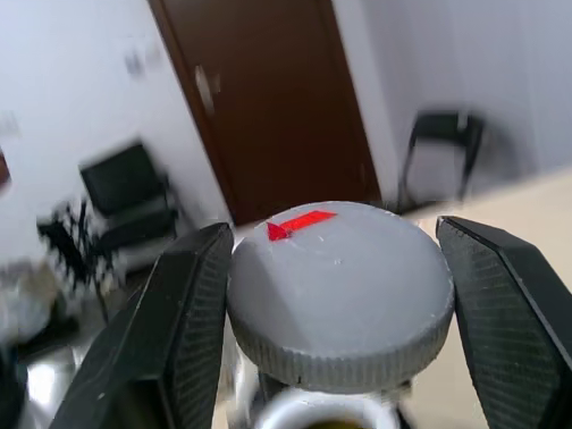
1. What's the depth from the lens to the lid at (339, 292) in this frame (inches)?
3.4 inches.
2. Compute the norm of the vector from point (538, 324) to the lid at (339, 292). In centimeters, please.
3.6 centimeters or so.
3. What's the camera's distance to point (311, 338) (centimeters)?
Approximately 8.0 centimeters.
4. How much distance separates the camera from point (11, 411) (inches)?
It's roughly 11.3 inches from the lens.
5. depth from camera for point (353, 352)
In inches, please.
It's roughly 3.0 inches from the lens.
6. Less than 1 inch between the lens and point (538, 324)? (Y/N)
N
